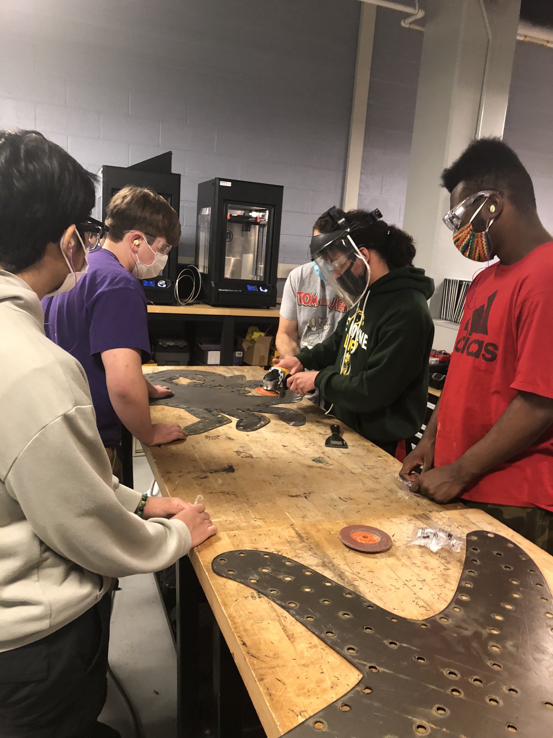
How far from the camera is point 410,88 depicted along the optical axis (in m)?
4.42

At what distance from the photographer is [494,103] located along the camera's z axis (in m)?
3.27

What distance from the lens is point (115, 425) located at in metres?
1.75

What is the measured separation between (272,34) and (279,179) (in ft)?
3.52

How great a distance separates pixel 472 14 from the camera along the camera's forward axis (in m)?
3.16

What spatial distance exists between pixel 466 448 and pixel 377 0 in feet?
12.3

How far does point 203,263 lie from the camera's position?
376 cm

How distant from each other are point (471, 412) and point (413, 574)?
54 cm

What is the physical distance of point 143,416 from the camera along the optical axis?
1.49 metres

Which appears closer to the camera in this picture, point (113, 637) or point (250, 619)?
point (250, 619)

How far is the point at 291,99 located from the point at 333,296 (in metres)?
2.29

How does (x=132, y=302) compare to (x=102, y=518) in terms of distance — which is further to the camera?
(x=132, y=302)

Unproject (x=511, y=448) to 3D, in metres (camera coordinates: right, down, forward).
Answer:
(0.54, 0.18, 1.17)

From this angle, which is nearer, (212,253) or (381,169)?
(212,253)

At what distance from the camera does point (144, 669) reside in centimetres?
183

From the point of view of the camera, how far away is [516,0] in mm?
3219

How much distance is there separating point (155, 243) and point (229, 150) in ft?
8.71

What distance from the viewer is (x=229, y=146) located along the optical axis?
4070mm

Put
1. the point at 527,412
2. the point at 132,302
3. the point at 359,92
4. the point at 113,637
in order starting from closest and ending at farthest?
the point at 527,412 < the point at 132,302 < the point at 113,637 < the point at 359,92

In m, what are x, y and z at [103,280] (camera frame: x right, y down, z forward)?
(-0.51, -0.26, 1.50)

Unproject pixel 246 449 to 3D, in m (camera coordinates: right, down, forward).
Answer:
(-0.09, 0.24, 1.52)

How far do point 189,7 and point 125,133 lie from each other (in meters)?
1.04

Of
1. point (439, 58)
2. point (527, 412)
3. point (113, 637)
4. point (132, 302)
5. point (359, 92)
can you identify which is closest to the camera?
point (527, 412)
